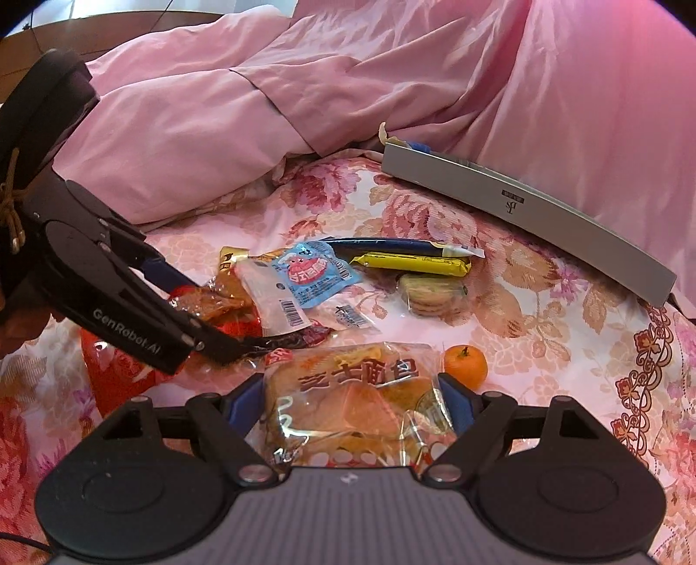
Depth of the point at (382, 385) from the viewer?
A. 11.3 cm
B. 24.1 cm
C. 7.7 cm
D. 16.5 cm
A

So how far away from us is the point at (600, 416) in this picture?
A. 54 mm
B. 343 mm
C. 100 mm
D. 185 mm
D

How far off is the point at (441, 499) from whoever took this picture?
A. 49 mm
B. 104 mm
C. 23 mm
A

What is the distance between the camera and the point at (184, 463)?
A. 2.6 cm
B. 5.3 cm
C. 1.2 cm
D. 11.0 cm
B

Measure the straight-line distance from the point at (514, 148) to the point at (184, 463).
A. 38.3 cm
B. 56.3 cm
B

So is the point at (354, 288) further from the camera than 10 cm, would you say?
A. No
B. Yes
B

